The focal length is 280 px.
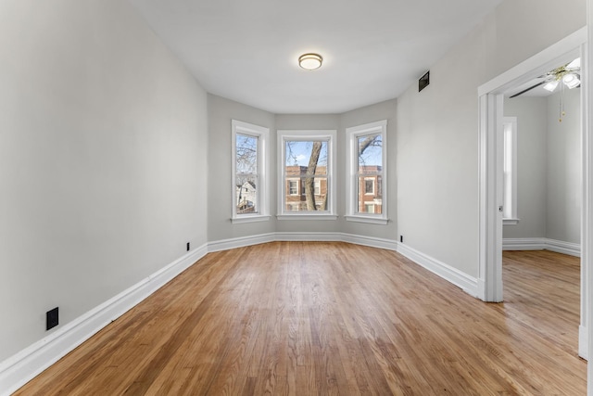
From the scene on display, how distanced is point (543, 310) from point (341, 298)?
169cm

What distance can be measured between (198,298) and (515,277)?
358 cm

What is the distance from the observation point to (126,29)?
7.83ft

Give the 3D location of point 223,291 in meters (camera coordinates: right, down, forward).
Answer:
(-0.73, 0.94, 2.81)

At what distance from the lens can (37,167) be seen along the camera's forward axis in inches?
60.3

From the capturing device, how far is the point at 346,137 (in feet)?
18.4

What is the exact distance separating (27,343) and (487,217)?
341cm

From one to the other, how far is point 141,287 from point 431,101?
3943 millimetres

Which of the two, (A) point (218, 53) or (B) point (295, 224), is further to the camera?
(B) point (295, 224)

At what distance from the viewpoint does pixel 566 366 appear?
1593mm

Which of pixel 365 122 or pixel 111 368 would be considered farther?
pixel 365 122

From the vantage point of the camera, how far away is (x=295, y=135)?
5730mm

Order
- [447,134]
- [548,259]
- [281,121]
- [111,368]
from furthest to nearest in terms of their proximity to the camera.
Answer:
[281,121] > [548,259] > [447,134] > [111,368]

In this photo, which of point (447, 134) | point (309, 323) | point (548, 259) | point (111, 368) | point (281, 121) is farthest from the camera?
point (281, 121)

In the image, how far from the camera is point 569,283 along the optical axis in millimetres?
3090

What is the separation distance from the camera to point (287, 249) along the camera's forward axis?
194 inches

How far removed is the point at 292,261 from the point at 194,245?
1.44m

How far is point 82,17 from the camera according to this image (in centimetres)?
187

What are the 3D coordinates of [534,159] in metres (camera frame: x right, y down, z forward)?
(4.11, -0.67, 4.85)

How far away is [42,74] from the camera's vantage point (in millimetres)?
1560

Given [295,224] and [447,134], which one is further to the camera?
[295,224]

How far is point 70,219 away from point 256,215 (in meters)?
3.67

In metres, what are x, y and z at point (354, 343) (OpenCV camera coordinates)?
(0.38, 0.95, 1.83)
